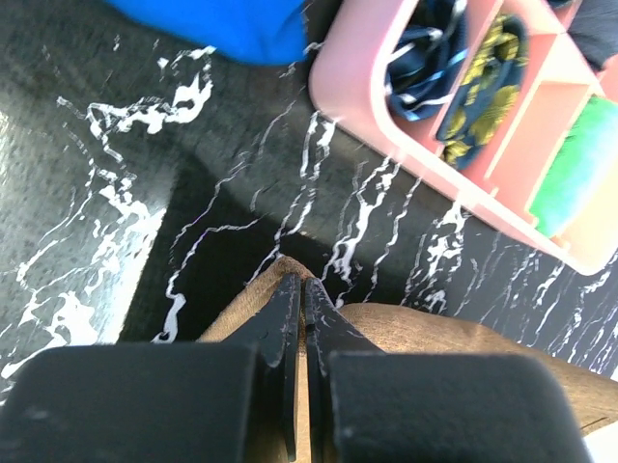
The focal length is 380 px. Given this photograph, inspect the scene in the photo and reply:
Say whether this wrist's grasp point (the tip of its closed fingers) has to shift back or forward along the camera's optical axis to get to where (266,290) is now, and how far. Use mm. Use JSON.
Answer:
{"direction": "forward", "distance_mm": 55}

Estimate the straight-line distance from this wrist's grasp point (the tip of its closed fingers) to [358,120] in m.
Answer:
0.102

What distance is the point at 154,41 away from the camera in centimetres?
19.1

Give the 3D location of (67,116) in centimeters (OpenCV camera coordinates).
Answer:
(-12.1, -5.9, 18.4)

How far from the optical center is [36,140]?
18.2 centimetres

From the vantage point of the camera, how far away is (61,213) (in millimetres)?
197

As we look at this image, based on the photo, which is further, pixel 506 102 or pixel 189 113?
pixel 506 102

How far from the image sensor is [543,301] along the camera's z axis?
472mm

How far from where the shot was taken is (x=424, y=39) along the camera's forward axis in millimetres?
203

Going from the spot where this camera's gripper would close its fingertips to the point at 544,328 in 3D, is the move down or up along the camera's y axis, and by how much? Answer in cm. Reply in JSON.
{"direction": "down", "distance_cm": 10.6}

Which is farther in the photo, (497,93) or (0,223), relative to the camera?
(497,93)

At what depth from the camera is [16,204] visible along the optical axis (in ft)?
0.611

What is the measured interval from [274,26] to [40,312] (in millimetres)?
202

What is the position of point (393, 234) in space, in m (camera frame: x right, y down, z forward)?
(0.069, 0.000, 0.314)

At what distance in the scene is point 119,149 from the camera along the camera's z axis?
0.655 feet

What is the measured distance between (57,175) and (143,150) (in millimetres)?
43

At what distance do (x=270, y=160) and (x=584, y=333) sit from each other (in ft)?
1.916

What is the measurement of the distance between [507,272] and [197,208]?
13.58 inches

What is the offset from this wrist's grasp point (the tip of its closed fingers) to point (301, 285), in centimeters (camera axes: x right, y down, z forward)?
(-0.1, -0.2, -1.8)

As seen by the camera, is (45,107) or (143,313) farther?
(143,313)

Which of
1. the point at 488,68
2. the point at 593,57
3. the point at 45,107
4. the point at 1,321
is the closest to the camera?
the point at 45,107

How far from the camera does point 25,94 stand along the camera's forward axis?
174 millimetres

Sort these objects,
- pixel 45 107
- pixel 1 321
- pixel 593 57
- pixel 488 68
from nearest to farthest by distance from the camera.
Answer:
1. pixel 45 107
2. pixel 1 321
3. pixel 488 68
4. pixel 593 57

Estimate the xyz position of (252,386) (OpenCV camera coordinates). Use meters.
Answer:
(-0.006, 0.015, 0.036)

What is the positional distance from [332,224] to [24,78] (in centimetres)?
19.5

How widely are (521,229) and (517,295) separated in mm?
224

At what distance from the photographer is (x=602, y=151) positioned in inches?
10.70
